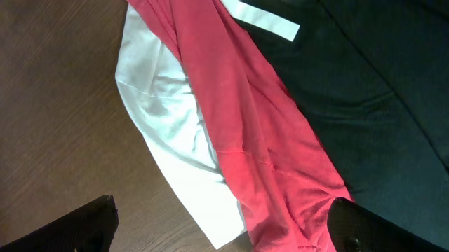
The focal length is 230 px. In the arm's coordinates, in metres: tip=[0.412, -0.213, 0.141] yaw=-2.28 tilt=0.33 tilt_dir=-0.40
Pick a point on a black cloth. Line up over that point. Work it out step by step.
Black cloth: pixel (360, 66)
Going straight down, the gripper lands at: (236, 145)
Gap right in the picture ≈ 0.108 m
Gap up in the picture ≈ 0.073 m
Picture right, in the arm's axes = (cos(yaw), sin(yaw)) = (cos(-2.28), sin(-2.28)) = (-0.651, -0.759)
Picture up, in the arm's axes = (-sin(yaw), cos(yaw)) = (0.759, -0.651)
Move = gap right × picture right + gap up × picture up = 0.108 × (-0.651, -0.759) + 0.073 × (0.759, -0.651) = (-0.015, -0.129) m
Goal = tip + move = (0.412, -0.213) + (-0.015, -0.129) = (0.397, -0.342) m
Distance to move = √((-0.015)² + (-0.129)²) = 0.130 m
Lined up before moving (within 0.02 m)? 0.130 ≥ 0.02, so no
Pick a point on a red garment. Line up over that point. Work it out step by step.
Red garment: pixel (284, 181)
Going straight down, the gripper lands at: (236, 145)
Gap right in the picture ≈ 0.048 m
Gap up in the picture ≈ -0.037 m
Picture right, in the arm's axes = (cos(yaw), sin(yaw)) = (cos(-2.28), sin(-2.28)) = (-0.651, -0.759)
Picture up, in the arm's axes = (-sin(yaw), cos(yaw)) = (0.759, -0.651)
Move = gap right × picture right + gap up × picture up = 0.048 × (-0.651, -0.759) + (-0.037) × (0.759, -0.651) = (-0.059, -0.012) m
Goal = tip + move = (0.412, -0.213) + (-0.059, -0.012) = (0.353, -0.225) m
Distance to move = √((-0.059)² + (-0.012)²) = 0.060 m
Lined up before moving (within 0.02 m)? 0.060 ≥ 0.02, so no
